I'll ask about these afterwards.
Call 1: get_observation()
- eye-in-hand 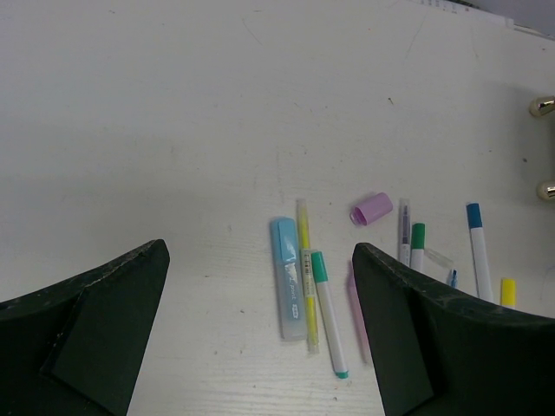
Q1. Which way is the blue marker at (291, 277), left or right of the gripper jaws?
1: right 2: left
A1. 1

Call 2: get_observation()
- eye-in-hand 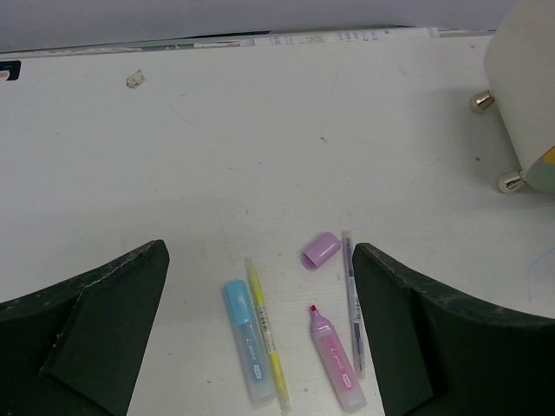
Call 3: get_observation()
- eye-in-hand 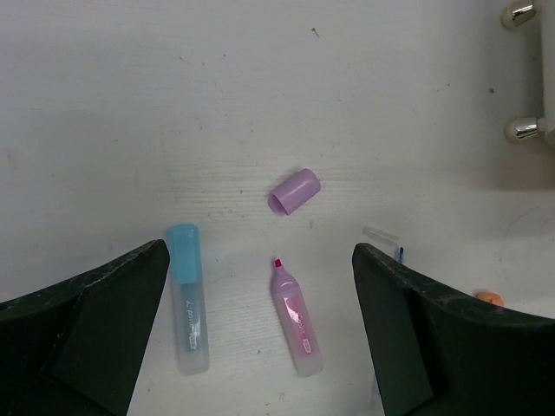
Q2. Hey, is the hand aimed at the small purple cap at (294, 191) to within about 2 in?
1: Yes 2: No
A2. 2

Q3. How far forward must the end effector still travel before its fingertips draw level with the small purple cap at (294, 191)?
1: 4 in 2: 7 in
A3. 1

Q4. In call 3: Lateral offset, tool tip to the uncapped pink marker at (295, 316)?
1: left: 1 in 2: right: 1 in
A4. 2

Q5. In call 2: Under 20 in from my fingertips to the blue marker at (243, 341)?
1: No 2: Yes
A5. 2

